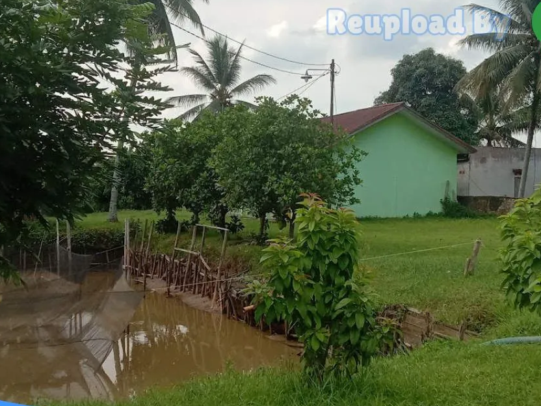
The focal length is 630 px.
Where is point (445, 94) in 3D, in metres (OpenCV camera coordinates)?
(7.62, -4.75, 27.57)

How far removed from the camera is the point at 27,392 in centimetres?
753

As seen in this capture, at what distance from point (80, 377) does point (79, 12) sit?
5359mm

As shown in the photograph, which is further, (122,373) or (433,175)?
(433,175)

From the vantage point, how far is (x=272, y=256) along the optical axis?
417 cm

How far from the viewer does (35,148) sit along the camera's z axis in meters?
4.05

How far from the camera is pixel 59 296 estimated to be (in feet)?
30.5

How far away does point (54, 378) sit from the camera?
7848mm

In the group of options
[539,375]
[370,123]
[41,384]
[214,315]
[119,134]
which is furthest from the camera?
[370,123]

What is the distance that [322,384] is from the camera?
14.9ft

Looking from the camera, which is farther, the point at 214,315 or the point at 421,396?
the point at 214,315

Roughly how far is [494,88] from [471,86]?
783 millimetres

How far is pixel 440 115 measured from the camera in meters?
27.4

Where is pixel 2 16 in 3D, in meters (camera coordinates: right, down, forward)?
(-1.47, -1.02, 3.51)

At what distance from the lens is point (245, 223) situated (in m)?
20.2

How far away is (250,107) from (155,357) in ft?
33.9

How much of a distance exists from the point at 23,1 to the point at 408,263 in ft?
29.4

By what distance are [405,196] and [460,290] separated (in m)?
13.8

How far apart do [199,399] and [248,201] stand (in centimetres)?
822

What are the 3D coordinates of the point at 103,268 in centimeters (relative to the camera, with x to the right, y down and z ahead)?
(-428, 168, 1633)

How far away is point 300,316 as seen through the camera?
4.27 metres

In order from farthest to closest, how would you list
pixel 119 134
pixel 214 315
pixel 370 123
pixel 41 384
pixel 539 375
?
pixel 370 123
pixel 214 315
pixel 41 384
pixel 539 375
pixel 119 134

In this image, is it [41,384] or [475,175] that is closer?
[41,384]
